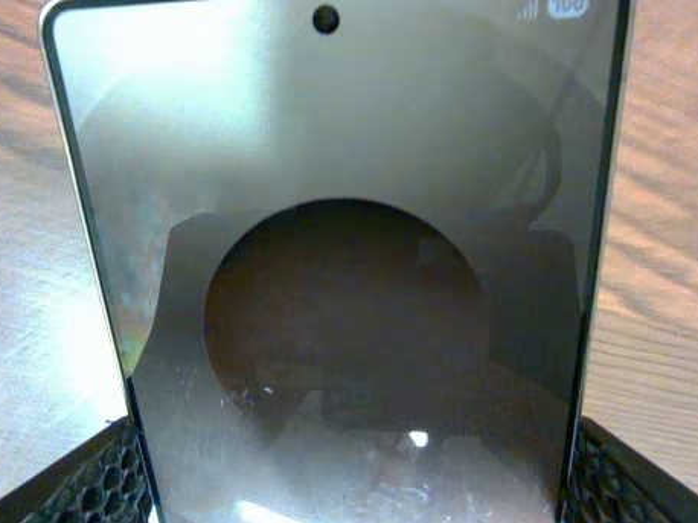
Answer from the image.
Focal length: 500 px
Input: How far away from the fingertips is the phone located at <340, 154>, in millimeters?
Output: 56
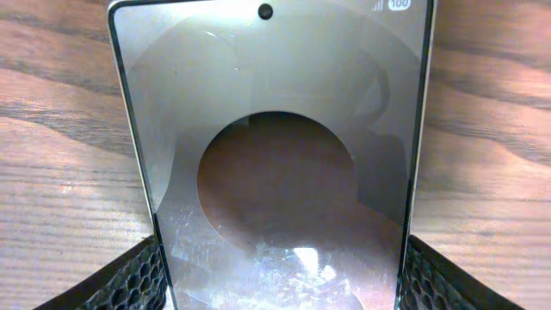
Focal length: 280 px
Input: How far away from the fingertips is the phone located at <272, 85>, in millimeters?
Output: 57
